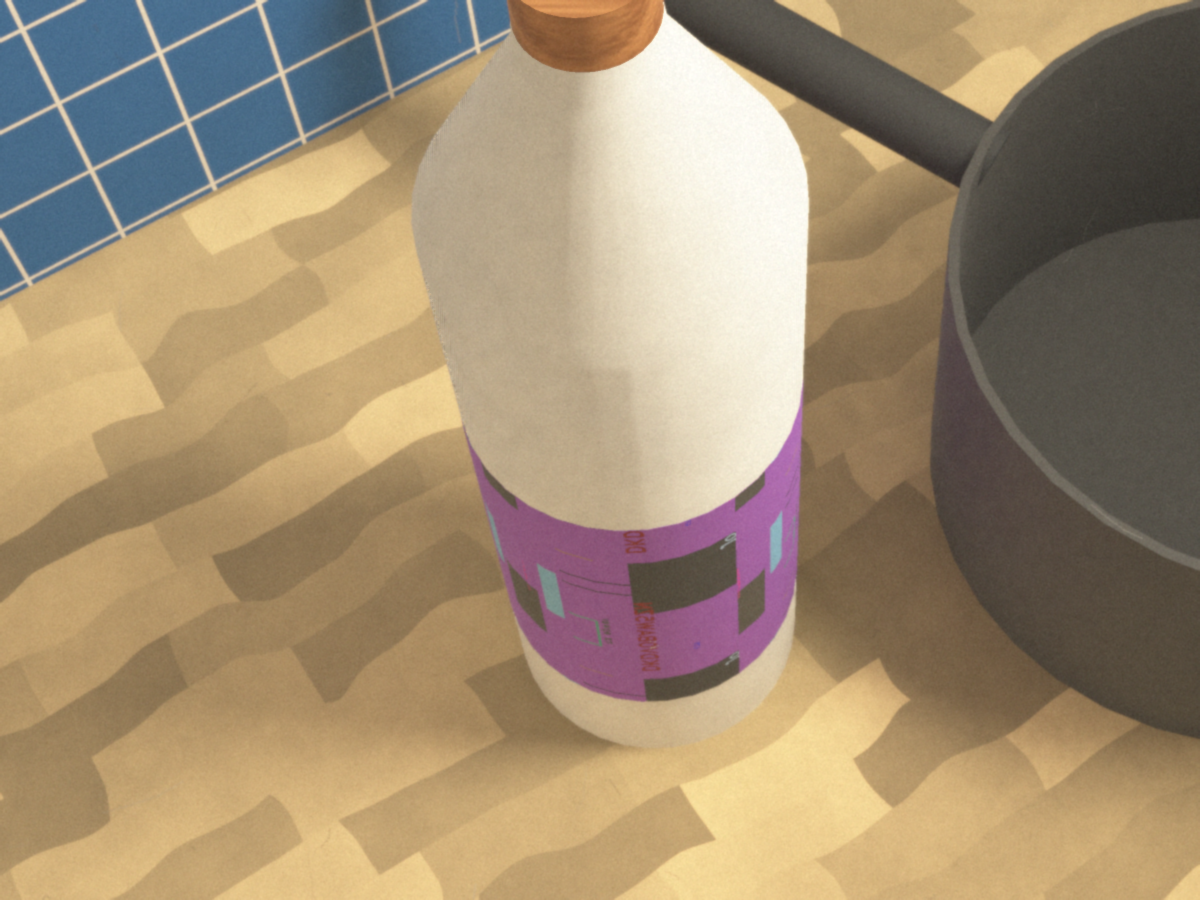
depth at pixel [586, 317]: 423 millimetres
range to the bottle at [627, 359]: 429 millimetres
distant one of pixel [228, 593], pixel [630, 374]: pixel [228, 593]
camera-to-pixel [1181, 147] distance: 672 millimetres
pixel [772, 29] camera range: 604 millimetres
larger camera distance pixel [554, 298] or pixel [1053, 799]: pixel [1053, 799]
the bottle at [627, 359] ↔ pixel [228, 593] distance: 281 millimetres
